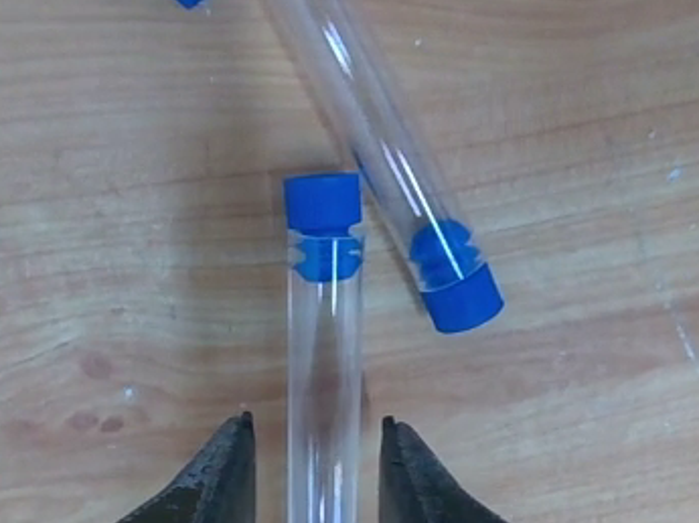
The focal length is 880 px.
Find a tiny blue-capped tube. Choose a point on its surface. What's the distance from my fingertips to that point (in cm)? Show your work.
Where the fingertips would meet: at (317, 439), depth ≈ 14.9 cm
Tiny blue-capped tube: at (325, 195), depth ≈ 14.1 cm
Ahead = object depth - fingertip depth = 14.1 - 14.9 = -0.8 cm
Right of the fingertips ≈ 0.1 cm
Down from the fingertips ≈ -4.0 cm
Total distance = sqrt(ahead^2 + right^2 + down^2) = sqrt((-0.8)^2 + 0.1^2 + (-4.0)^2) = 4.1 cm
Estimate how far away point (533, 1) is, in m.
0.144
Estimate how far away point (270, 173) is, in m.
0.150
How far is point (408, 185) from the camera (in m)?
0.150
